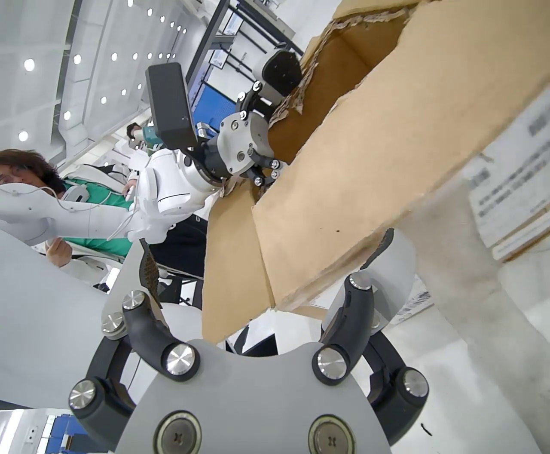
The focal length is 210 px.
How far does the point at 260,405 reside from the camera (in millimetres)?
63

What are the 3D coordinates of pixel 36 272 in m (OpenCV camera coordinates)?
(-0.393, 0.090, 0.332)

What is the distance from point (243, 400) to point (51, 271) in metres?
0.476

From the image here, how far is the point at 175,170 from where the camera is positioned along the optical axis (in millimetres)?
295

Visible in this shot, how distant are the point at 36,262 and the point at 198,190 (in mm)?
331

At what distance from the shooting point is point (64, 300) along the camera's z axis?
34.7 cm

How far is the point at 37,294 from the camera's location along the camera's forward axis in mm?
318

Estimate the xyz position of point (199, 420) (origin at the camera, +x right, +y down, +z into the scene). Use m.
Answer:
(-0.020, 0.062, 0.061)

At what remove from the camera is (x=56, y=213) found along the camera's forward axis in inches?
18.19

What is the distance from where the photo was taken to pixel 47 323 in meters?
0.314

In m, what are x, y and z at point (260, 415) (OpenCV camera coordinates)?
(-0.001, 0.061, 0.062)

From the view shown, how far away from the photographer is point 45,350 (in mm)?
300

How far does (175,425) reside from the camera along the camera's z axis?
60mm

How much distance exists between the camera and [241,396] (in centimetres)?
6.4
